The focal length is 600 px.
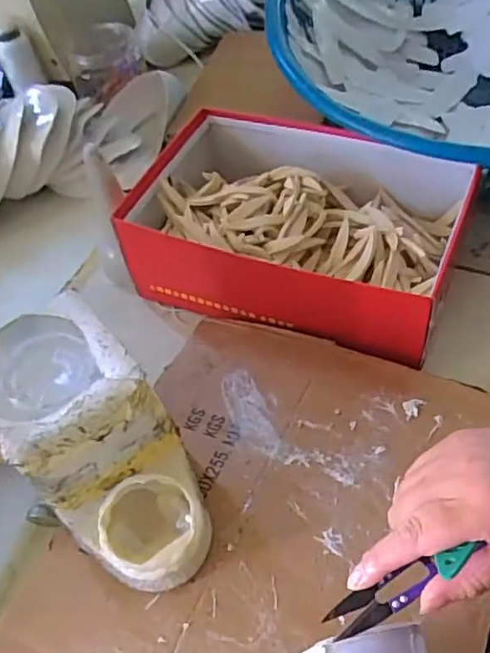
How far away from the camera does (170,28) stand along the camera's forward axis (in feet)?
3.311

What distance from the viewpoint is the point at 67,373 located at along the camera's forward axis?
1.425ft

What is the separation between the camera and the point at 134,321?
2.246 feet

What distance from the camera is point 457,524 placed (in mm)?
280

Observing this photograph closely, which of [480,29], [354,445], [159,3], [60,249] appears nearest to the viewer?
[354,445]

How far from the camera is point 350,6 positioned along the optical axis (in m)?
0.871

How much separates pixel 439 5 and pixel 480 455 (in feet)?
2.785

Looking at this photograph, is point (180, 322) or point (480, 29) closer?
point (180, 322)

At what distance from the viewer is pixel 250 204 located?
63.2cm

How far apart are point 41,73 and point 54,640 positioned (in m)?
0.873

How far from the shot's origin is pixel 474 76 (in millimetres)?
856

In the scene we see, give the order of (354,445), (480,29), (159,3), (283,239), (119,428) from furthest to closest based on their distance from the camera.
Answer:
(159,3) > (480,29) > (283,239) > (354,445) > (119,428)

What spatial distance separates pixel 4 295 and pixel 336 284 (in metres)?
0.438

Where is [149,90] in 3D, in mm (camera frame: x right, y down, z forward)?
(-132, -329, 916)

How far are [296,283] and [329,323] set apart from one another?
51 millimetres

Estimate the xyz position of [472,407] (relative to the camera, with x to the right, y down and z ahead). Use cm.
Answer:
(20.6, 7.3, 52.5)

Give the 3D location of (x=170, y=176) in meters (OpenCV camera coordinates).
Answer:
(-0.076, -0.155, 0.669)

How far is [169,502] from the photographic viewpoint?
462 mm

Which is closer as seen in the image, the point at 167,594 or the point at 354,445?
the point at 167,594

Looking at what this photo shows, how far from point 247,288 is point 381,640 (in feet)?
1.182

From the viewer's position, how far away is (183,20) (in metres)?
1.028

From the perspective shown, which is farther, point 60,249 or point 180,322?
point 60,249

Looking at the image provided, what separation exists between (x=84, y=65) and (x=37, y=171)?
188 millimetres
